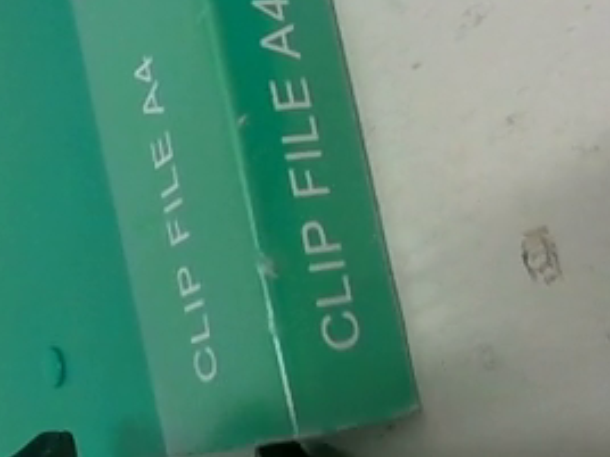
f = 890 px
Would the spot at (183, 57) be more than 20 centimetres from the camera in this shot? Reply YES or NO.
NO
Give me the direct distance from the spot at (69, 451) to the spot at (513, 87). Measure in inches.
3.4 inches
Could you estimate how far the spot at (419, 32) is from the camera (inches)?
5.0 inches
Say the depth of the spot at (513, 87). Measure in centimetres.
11.7 centimetres
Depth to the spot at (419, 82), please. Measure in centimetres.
12.7 centimetres
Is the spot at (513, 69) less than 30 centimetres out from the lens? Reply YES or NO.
YES
